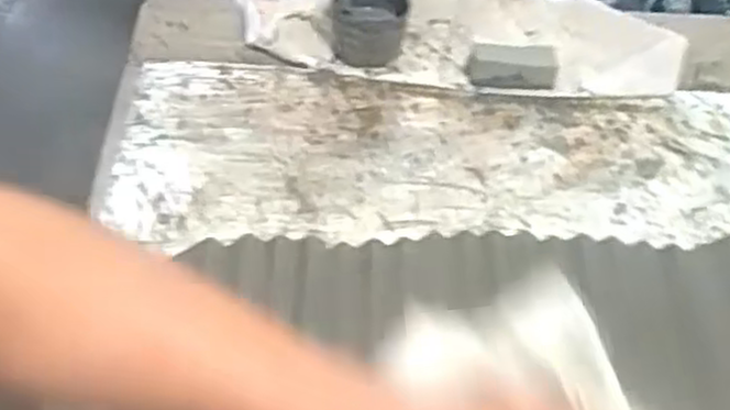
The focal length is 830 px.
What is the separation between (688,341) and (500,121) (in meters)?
0.254

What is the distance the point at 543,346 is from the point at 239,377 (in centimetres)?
17.4

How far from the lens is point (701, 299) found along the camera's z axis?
1.669ft

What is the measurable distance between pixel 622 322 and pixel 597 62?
306 mm

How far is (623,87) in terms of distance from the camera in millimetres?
707

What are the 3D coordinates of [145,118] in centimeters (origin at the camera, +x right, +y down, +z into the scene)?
(-17.6, -7.0, 66.3)

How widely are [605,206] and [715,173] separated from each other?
0.102 m

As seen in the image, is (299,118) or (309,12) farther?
(309,12)

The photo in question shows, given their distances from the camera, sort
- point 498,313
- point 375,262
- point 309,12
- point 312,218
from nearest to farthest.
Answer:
point 498,313
point 375,262
point 312,218
point 309,12

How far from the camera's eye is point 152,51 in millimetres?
728

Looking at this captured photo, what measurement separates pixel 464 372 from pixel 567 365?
0.181 feet

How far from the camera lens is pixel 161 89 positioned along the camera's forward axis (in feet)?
2.248

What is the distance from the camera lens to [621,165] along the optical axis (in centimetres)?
66.3

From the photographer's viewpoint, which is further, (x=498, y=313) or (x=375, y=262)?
(x=375, y=262)

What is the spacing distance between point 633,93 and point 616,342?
0.284m

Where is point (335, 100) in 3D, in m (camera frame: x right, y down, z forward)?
(-0.024, -0.087, 0.688)

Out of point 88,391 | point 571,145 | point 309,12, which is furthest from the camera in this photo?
point 309,12

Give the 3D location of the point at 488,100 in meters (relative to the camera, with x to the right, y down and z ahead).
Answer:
(0.104, -0.089, 0.703)

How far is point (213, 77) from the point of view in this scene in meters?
0.700

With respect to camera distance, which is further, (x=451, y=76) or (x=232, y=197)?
(x=451, y=76)

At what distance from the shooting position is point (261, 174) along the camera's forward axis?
63.0cm

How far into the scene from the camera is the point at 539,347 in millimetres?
447

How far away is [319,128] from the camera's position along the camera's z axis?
0.668 m
